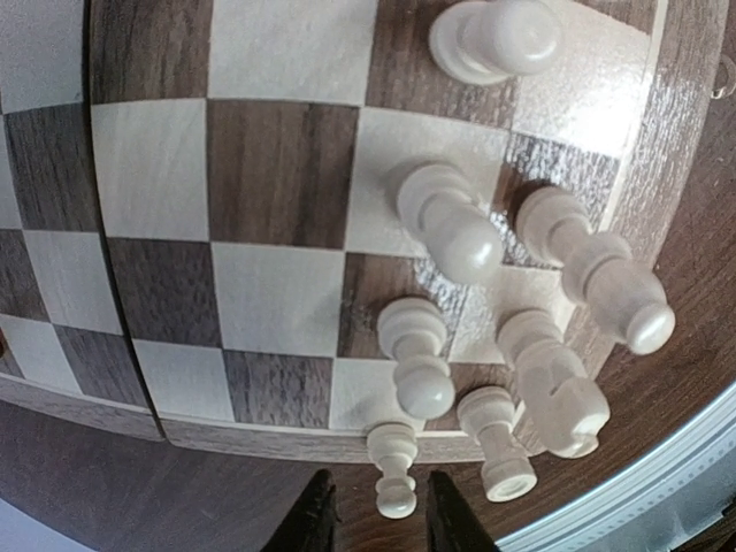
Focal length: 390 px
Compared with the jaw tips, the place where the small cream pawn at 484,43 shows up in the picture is higher.
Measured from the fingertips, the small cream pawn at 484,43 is 10.0 cm away.
